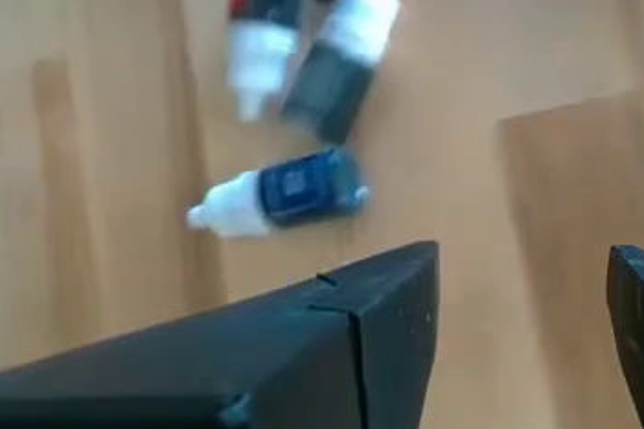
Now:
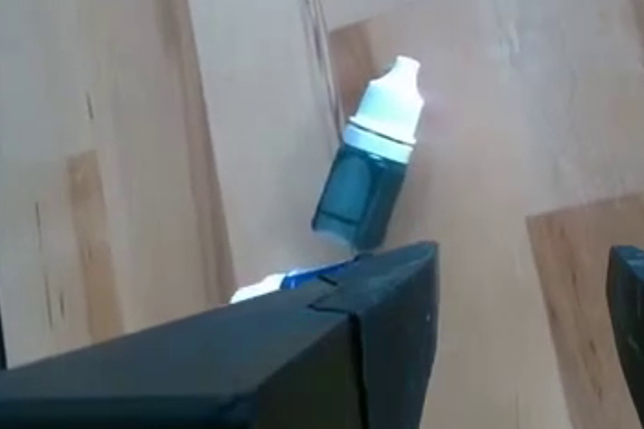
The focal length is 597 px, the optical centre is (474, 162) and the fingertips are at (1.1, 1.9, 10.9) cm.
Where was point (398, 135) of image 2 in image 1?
[371, 36]
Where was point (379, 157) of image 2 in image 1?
[351, 57]
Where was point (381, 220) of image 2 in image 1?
[348, 111]
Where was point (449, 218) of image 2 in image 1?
[418, 121]
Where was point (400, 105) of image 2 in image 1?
[376, 8]
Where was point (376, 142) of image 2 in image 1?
[350, 43]
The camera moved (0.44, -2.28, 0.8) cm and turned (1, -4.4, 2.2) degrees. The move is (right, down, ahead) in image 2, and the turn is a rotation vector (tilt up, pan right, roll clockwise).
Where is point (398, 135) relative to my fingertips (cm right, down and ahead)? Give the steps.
Same point in image 1: (371, 36)
Lens distortion: small
With the camera's turn undone = (371, 36) rotated by (-1, 4.4, -2.2) degrees = (413, 51)
Disparity in y = 51 - 135 = -84 px
Pixels from centre = 51 - 162 = -111 px
Depth = (focal length * move down - pixels from centre * move ahead) / disparity = (597 * (-2.28) - (-111) * 0.8) / (-84) = (-1361.16 - (-88.8)) / (-84) = -1272.36 / (-84) = 15.1 cm
Right of the camera = (x - centre x) * depth / focal length = (398 - 474) * 15.1 / 597 = -1.9 cm
Down from the camera = (y - centre y) * depth / focal length = (135 - 162) * 15.1 / 597 = -0.7 cm
From the fingertips = (right, down, depth) - fingertips = (-1.9, -0.7, 15.1) - (1.1, 1.9, 10.9) = (-3.0, -2.6, 4.2) cm
Would closing now pinch that exact spot? no
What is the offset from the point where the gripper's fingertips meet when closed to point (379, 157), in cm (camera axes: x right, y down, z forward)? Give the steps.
Same point in image 1: (351, 57)
Lens distortion: small
With the camera's turn undone = (351, 57) rotated by (-1, 4.4, -2.2) degrees = (395, 73)
Disparity in y = 73 - 157 = -84 px
Pixels from centre = 73 - 162 = -89 px
Depth = (focal length * move down - pixels from centre * move ahead) / disparity = (597 * (-2.28) - (-89) * 0.8) / (-84) = (-1361.16 - (-71.2)) / (-84) = -1289.96 / (-84) = 15.4 cm
Right of the camera = (x - centre x) * depth / focal length = (379 - 474) * 15.4 / 597 = -2.5 cm
Down from the camera = (y - centre y) * depth / focal length = (157 - 162) * 15.4 / 597 = -0.1 cm
From the fingertips = (right, down, depth) - fingertips = (-2.5, -0.1, 15.4) - (1.1, 1.9, 10.9) = (-3.6, -2.0, 4.5) cm
Would closing now pinch that exact spot? no
